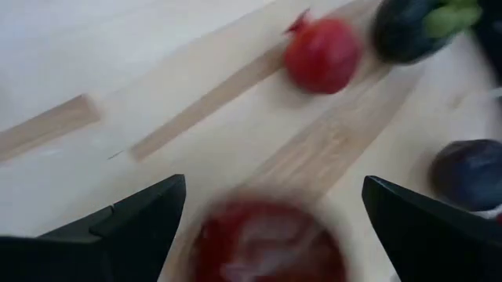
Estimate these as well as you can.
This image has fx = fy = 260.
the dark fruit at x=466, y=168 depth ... 191 millimeters.
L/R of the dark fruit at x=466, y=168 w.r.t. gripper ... Right.
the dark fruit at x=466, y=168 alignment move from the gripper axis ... Right 152 millimeters, down 30 millimeters.
